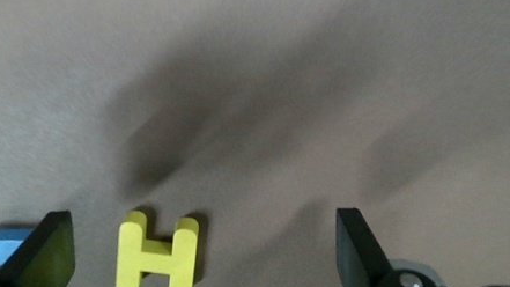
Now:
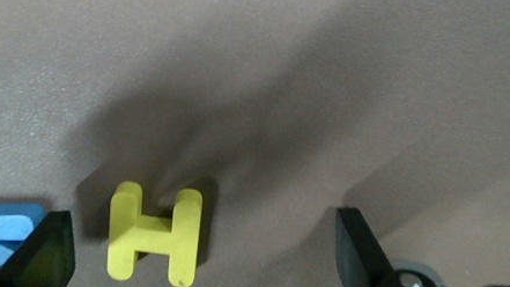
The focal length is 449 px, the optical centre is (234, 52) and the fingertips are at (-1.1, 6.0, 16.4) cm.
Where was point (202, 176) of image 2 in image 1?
[200, 205]
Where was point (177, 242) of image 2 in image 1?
[177, 263]
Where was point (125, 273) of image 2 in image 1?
out of view
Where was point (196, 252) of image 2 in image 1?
[192, 272]
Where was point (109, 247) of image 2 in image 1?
[117, 267]
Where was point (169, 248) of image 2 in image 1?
[169, 268]
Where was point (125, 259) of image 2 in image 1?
[131, 278]
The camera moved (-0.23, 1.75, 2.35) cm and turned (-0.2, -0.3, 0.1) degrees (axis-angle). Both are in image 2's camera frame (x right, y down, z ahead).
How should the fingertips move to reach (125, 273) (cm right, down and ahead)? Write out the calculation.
Match in image 1: out of view, so can't triangulate
Depth ≈ 14.6 cm
Right of the camera = (x - centre x) * depth / focal length = (125 - 234) * 14.6 / 449 = -3.5 cm
Down from the camera = (y - centre y) * depth / focal length = (273 - 52) * 14.6 / 449 = 7.2 cm
From the fingertips = (right, down, depth) - fingertips = (-3.5, 7.2, 14.6) - (-1.1, 6.0, 16.4) = (-2.4, 1.2, -1.8) cm
Is that point where the fingertips would close? maybe
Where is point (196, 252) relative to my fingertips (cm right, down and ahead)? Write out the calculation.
Match in image 1: (192, 272)
Lens distortion: small
With the camera's turn undone = (192, 272) rotated by (0.2, 0.3, -0.1) degrees = (195, 270)
Disparity in y = 270 - 252 = 18 px
Pixels from centre = 270 - 52 = 218 px
Depth = (focal length * move down - pixels from centre * move ahead) / disparity = (449 * 1.75 - 218 * 2.35) / 18 = (785.75 - 512.3) / 18 = 273.45 / 18 = 15.2 cm
Right of the camera = (x - centre x) * depth / focal length = (196 - 234) * 15.2 / 449 = -1.3 cm
Down from the camera = (y - centre y) * depth / focal length = (252 - 52) * 15.2 / 449 = 6.8 cm
From the fingertips = (right, down, depth) - fingertips = (-1.3, 6.8, 15.2) - (-1.1, 6.0, 16.4) = (-0.2, 0.8, -1.2) cm
Is that point where the fingertips would close? yes
